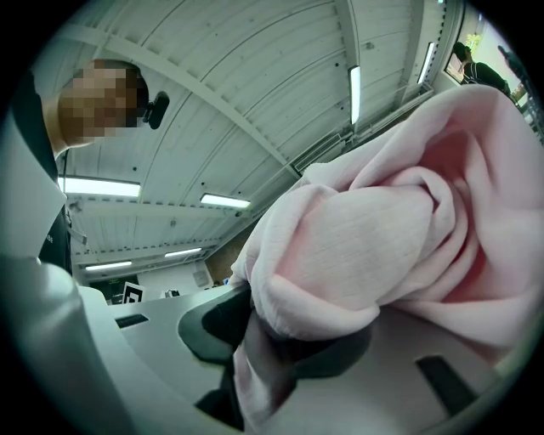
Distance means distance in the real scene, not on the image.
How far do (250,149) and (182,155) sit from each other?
4.046 feet

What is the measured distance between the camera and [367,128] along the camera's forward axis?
272.5 centimetres

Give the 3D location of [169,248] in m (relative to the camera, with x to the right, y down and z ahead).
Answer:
(-3.743, 0.877, 3.758)

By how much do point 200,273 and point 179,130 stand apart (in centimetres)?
585.7

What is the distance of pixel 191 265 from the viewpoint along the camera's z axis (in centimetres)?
527.5

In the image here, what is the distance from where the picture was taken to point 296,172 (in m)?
3.541

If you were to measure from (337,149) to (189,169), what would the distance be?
3605 millimetres

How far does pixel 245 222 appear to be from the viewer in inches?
197.48

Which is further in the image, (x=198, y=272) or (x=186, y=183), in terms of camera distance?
(x=198, y=272)

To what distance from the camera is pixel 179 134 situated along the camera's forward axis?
1.323 metres

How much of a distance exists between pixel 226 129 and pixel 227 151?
17.27 inches

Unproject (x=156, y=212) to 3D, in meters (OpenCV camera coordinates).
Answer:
(-2.470, -0.228, 2.116)

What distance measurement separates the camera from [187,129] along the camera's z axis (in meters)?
1.325

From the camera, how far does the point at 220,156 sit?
6.812 feet

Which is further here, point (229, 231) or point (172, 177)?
point (229, 231)

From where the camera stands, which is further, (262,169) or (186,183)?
(262,169)

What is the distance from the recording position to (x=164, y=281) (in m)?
4.161
